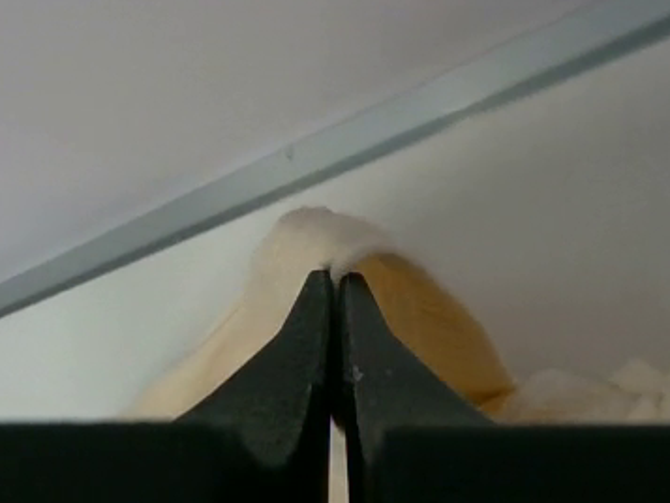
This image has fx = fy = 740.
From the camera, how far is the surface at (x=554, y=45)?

about 34 cm

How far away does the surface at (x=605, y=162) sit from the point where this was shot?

about 30 cm

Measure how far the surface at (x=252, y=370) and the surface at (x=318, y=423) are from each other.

about 2 cm

